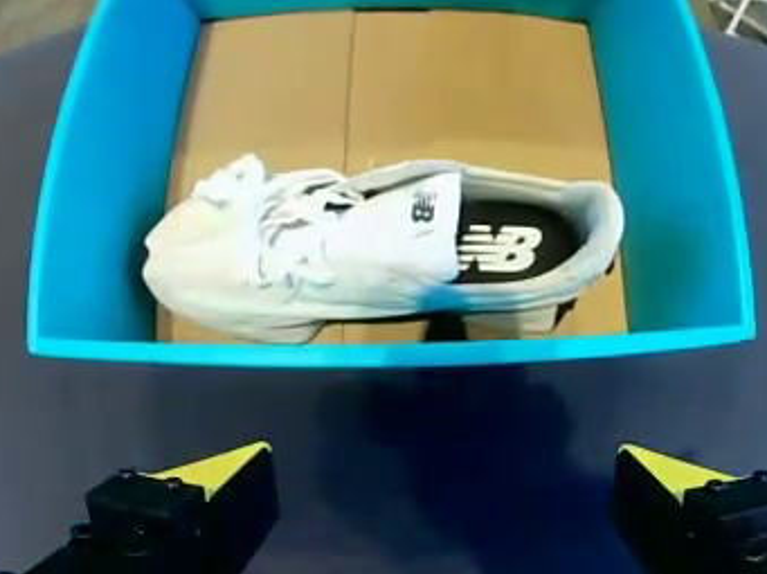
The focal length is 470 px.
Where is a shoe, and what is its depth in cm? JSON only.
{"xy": [268, 257], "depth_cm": 23.5}
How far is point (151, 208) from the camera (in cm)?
29.7
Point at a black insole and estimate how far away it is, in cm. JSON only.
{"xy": [509, 244], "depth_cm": 28.8}
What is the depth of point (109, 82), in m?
0.221
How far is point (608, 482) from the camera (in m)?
0.326
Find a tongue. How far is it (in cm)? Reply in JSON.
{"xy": [399, 228], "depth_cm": 21.7}
